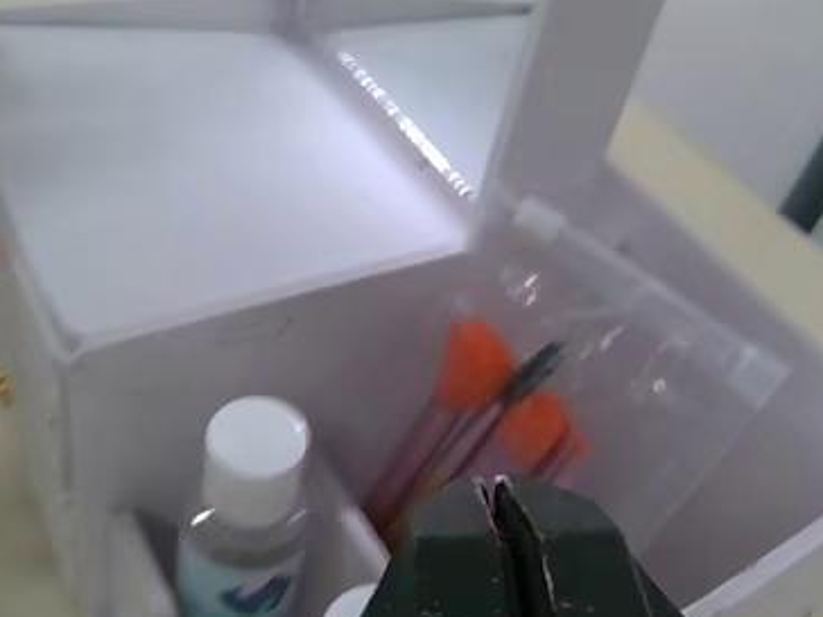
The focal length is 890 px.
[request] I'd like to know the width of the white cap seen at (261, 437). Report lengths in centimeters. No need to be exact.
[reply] Around 2cm, I'd say.
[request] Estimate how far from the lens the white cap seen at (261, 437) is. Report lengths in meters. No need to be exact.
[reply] The white cap seen at (261, 437) sits about 0.20m away.
